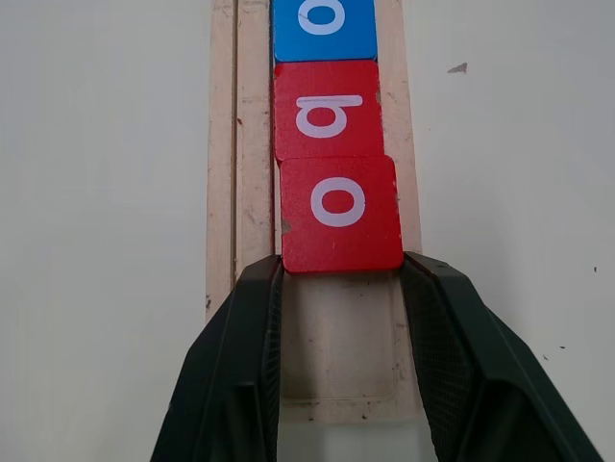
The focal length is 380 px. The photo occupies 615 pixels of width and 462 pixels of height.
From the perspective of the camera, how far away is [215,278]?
0.11 m

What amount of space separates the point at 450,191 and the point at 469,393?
7.1 cm

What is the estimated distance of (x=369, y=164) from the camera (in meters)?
0.10

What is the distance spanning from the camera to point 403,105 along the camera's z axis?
118 mm

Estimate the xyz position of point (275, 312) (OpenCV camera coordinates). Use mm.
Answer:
(-5, 16, 76)

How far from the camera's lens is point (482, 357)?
0.06 meters

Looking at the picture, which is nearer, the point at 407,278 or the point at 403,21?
the point at 407,278

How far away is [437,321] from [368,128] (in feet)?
0.19

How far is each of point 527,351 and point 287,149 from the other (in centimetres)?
7.3

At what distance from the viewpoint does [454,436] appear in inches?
2.60

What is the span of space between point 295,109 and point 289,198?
2.9 centimetres

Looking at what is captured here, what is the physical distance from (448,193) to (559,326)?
5.1 centimetres

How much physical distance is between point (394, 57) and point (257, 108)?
0.155 ft

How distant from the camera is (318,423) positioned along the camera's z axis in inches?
3.74

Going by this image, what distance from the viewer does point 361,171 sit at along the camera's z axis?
0.315ft

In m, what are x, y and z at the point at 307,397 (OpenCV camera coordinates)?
(0.001, 0.042, 0.095)

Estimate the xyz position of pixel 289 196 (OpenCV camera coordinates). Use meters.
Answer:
(-0.003, -0.009, 0.095)

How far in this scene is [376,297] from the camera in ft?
0.32

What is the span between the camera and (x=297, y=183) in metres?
0.10
